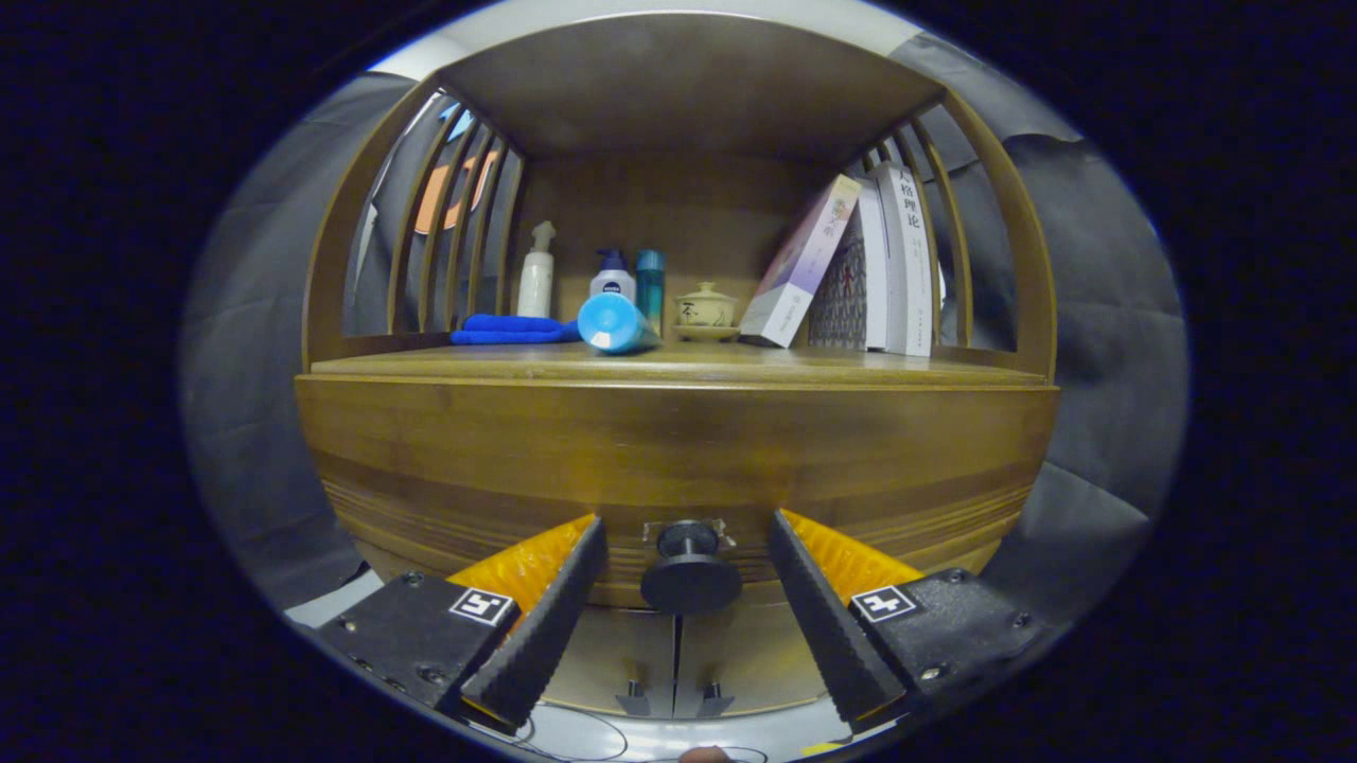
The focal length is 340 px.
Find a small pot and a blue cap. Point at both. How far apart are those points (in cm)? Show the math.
Small pot: pixel (704, 305), depth ≈ 39.1 cm
Blue cap: pixel (648, 258), depth ≈ 42.8 cm
Offset in the image plane ≈ 11.6 cm
Depth offset = 42.8 − 39.1 = 3.7 cm
Straight-line distance = √(offset in the image plane² + depth offset²) = √(11.6² + 3.7²) = 12.2 cm
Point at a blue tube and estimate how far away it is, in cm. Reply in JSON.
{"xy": [615, 326], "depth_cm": 15.8}
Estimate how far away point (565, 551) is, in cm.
10.9
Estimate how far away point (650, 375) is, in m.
0.129
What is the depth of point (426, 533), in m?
0.138
